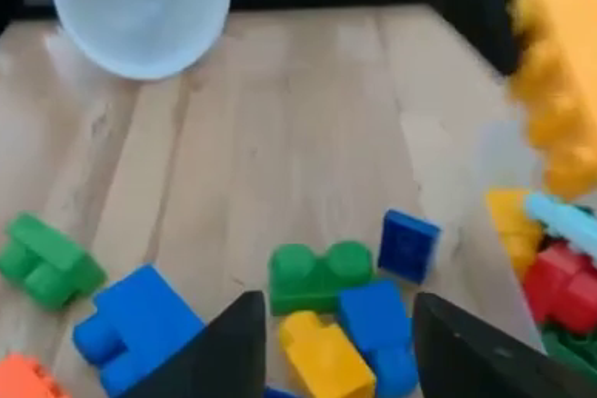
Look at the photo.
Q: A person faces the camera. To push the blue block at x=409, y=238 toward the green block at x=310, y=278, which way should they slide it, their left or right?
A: right
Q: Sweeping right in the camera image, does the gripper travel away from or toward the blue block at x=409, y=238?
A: toward
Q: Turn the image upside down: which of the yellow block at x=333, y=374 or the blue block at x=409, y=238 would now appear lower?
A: the blue block
